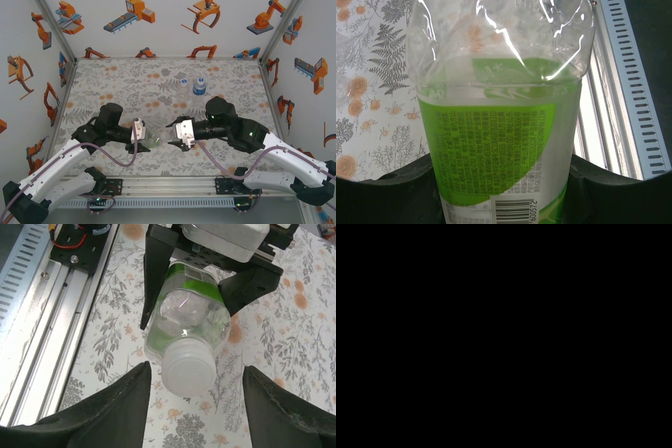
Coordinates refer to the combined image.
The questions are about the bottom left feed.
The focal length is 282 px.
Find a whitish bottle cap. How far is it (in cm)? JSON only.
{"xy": [188, 368], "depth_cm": 16.1}
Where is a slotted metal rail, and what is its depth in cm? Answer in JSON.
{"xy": [20, 307], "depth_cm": 40.2}
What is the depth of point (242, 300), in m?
0.238
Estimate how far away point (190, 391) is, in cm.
16.8
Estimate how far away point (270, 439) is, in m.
0.094
